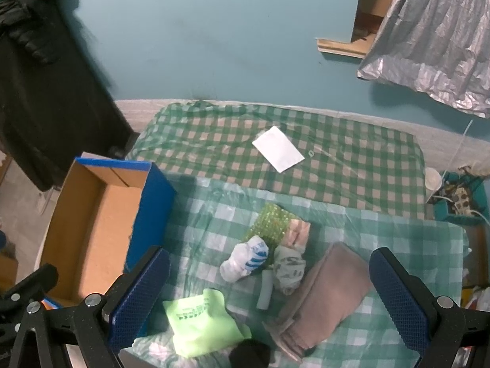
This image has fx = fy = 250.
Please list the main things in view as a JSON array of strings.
["open box with a blue side", "checked cloth", "white card", "bright green cloth", "grey-brown cloth", "rolled patterned fabric bundles", "silvery sheet", "black garment", "gripper fingers"]
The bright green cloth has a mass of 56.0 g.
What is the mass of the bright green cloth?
The mass of the bright green cloth is 56.0 g.
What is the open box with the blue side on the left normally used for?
It is normally used for holding or storing items.
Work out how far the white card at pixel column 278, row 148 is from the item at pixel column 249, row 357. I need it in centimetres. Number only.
71.7
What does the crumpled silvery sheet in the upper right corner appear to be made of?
Shiny plastic or foil-like material
